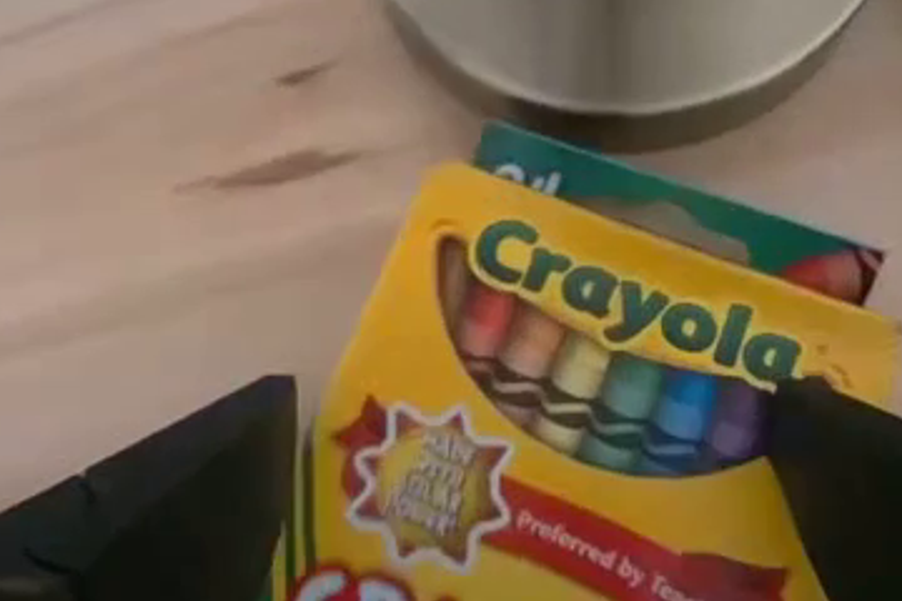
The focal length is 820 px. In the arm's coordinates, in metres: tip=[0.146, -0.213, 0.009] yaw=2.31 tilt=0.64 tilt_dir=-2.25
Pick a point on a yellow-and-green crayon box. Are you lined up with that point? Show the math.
Yellow-and-green crayon box: pixel (539, 564)
Where the gripper would land, going straight down: (552, 411)
Offset right in the picture ≈ -0.002 m
Offset up in the picture ≈ -0.020 m
Picture right, in the arm's axes = (cos(yaw), sin(yaw)) = (cos(2.31), sin(2.31)) = (-0.674, 0.739)
Picture up, in the arm's axes = (-sin(yaw), cos(yaw)) = (-0.739, -0.674)
Move = offset right * picture right + offset up * picture up = -0.002 * (-0.674, 0.739) + (-0.020) * (-0.739, -0.674) = (0.016, 0.012) m
Target = tip + move = (0.146, -0.213) + (0.016, 0.012) = (0.162, -0.201) m
Distance to move = sqrt(0.016^2 + 0.012^2) = 0.02000 m
Lined up (within 0.02 m)? 0.02000 >= 0.02, so no
